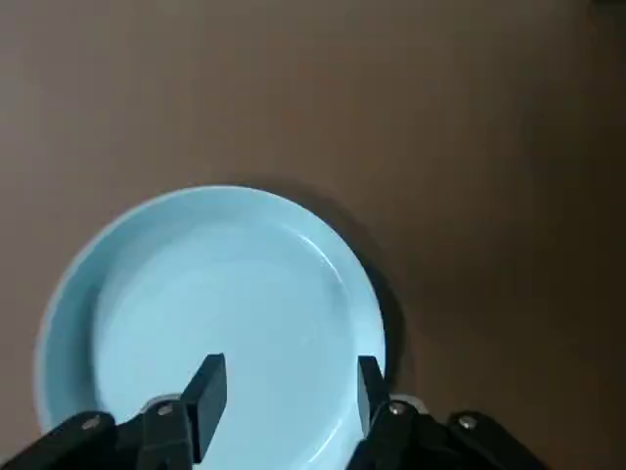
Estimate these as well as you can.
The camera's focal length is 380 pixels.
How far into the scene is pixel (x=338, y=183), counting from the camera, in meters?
Estimated at 0.243 m.

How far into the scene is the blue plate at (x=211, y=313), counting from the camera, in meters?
Estimated at 0.219 m.

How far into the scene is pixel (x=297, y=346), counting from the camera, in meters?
Estimated at 0.220 m.

